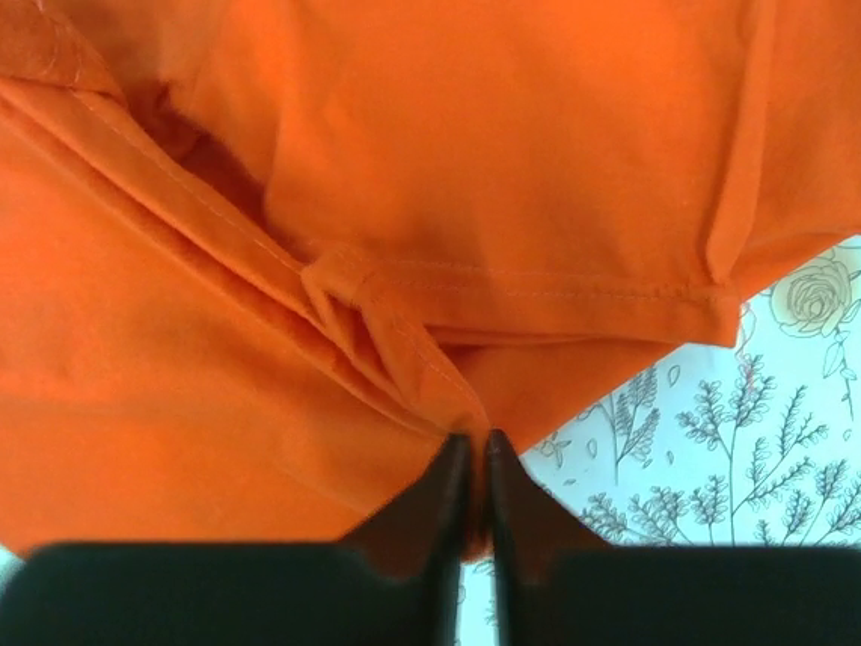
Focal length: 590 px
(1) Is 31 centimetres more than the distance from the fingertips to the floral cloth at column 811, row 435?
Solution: yes
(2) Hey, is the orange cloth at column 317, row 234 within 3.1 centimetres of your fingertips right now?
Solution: no
